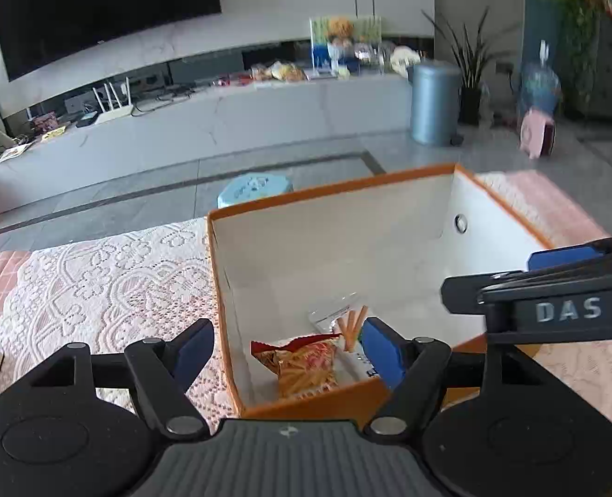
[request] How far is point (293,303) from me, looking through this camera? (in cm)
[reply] 38.1 centimeters
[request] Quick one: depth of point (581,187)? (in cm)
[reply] 128.7 centimeters
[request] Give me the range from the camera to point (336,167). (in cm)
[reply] 145.4 centimeters
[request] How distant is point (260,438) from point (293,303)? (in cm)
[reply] 32.4 centimeters
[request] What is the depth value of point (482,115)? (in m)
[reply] 1.818 meters
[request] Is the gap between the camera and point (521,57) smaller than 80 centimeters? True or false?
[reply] False
